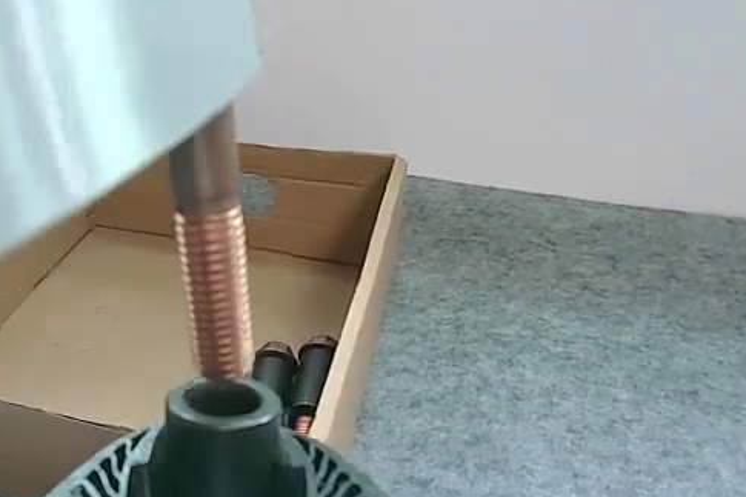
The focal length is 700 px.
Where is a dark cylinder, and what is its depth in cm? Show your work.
Position in the image: (216, 453)
Opposite edges: (157, 494), (268, 494)
Apparent span = 268 - 157 = 111 px
Real span: about 1.8 cm
Distance = focal length * real span / apparent span = 700 * 1.8 / 111 = 11.4 cm
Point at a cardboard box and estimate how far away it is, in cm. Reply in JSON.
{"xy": [26, 365], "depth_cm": 33.0}
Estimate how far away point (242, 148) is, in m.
0.362
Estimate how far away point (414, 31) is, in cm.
39.3
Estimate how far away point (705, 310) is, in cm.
33.5
